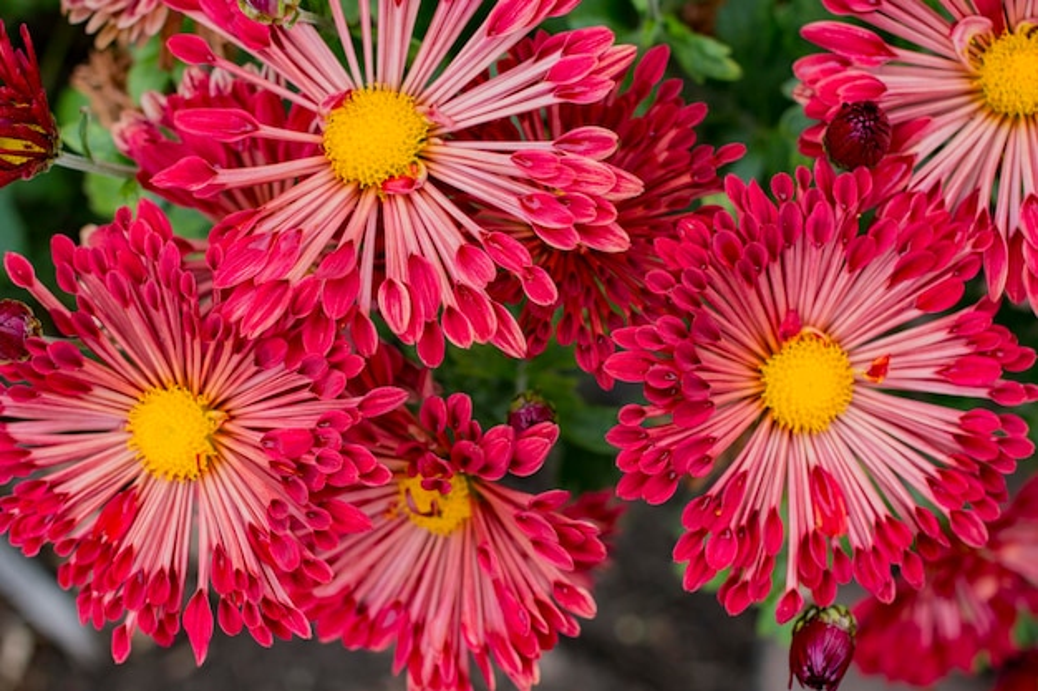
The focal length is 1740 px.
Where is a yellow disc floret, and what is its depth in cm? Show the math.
Location: (373, 136)
Endpoints: (330, 161), (420, 113)
Size in pixels = sqrt((420 - 330)^2 + (161 - 113)^2) = 102 px
True size ≈ 1.5 cm
Distance = focal length * true size / size in pixels = 1740 * 1.5 / 102 = 25.6 cm
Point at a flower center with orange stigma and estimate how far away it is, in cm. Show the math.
Location: (808, 383)
Endpoints: (793, 431), (821, 333)
Size in pixels = sqrt((821 - 793)^2 + (431 - 333)^2) = 102 px
True size ≈ 1.5 cm
Distance = focal length * true size / size in pixels = 1740 * 1.5 / 102 = 25.6 cm
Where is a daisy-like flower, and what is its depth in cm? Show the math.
Location: (818, 386)
Endpoints: (778, 618), (868, 171)
Size in pixels = sqrt((868 - 778)^2 + (618 - 171)^2) = 456 px
True size ≈ 6.6 cm
Distance = focal length * true size / size in pixels = 1740 * 6.6 / 456 = 25.2 cm
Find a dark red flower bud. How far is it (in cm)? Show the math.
Location: (858, 135)
Endpoints: (833, 163), (881, 108)
Size in pixels = sqrt((881 - 833)^2 + (163 - 108)^2) = 73 px
True size ≈ 1.0 cm
Distance = focal length * true size / size in pixels = 1740 * 1.0 / 73 = 23.8 cm
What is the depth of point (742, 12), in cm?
32.1
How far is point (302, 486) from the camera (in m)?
0.24
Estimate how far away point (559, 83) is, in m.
0.24
